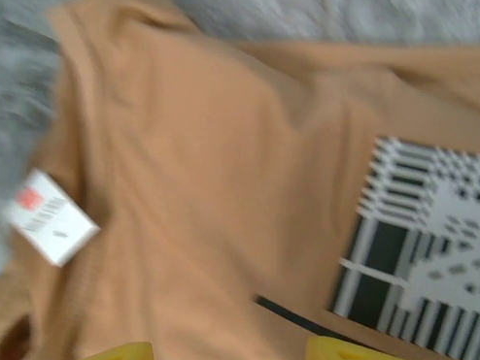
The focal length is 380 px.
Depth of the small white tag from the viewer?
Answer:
I'd estimate 0.160 m.
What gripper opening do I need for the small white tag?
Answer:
Around 0.035 m across.
